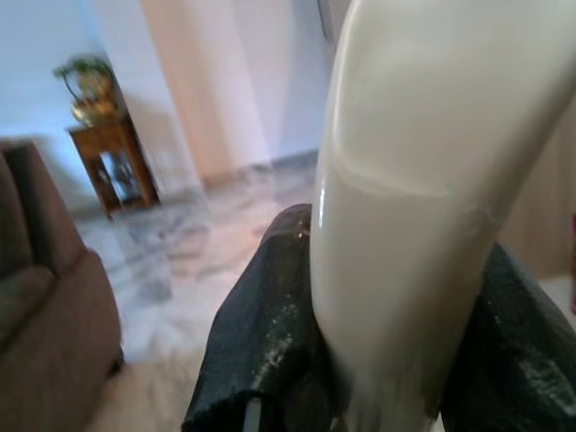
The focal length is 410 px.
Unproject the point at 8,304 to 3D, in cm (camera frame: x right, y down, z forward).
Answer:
(-62.7, 19.9, 94.5)

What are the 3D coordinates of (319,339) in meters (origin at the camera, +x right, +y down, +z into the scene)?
(0.005, 0.017, 0.059)

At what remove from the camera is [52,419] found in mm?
977

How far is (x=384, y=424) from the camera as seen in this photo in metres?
0.067

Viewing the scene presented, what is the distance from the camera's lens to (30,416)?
36.50 inches

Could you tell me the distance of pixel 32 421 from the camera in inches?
36.54

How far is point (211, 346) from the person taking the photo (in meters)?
0.061

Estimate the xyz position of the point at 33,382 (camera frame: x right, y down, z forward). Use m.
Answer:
(-0.567, 0.372, 0.939)

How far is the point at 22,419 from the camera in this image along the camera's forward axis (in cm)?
90.9

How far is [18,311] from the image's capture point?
94.9cm

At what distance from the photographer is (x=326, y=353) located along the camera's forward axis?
0.061 metres

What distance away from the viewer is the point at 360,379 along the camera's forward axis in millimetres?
61
